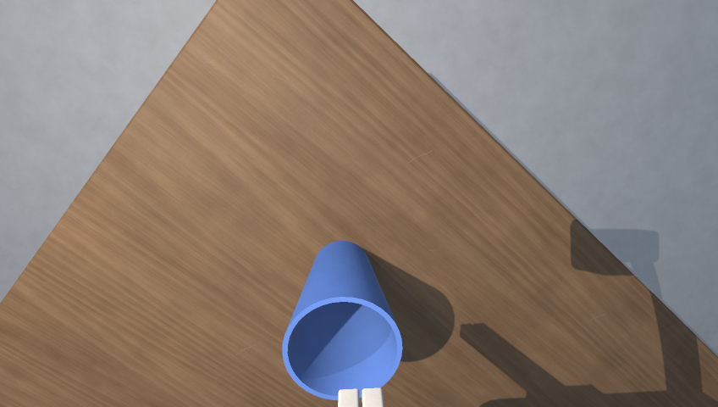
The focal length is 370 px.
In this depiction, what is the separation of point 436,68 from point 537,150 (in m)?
0.361

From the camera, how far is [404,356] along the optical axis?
0.340 metres

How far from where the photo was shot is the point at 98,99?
0.930 meters

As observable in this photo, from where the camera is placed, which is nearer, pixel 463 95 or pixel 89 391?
pixel 89 391

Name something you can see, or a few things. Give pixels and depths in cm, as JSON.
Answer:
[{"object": "cup", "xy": [341, 328], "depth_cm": 27.1}]

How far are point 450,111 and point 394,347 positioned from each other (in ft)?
0.576

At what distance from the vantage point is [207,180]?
11.37 inches

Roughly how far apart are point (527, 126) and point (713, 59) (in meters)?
0.510

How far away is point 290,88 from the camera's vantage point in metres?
0.274

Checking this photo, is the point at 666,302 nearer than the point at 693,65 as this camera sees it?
No

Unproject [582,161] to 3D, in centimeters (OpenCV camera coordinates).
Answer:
(62.2, -11.7, 103.4)

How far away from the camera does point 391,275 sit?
1.043 feet

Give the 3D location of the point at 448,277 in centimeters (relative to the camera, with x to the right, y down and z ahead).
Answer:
(7.7, 6.4, 32.1)

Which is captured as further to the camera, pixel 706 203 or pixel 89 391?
pixel 706 203

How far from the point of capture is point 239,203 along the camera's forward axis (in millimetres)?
295

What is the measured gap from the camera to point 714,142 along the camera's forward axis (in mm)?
1038

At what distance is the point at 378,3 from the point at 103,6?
65.3cm

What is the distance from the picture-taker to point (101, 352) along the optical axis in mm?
324
